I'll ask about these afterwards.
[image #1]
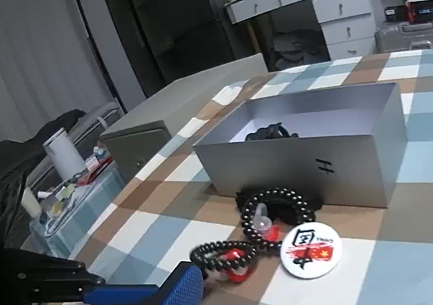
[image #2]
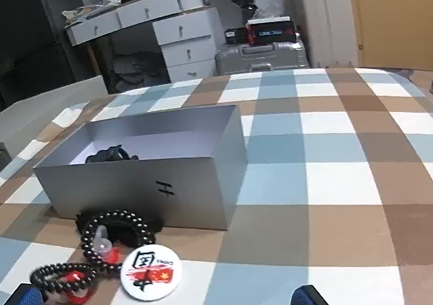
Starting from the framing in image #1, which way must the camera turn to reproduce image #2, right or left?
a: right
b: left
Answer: a
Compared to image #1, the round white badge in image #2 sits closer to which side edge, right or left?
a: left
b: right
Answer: a
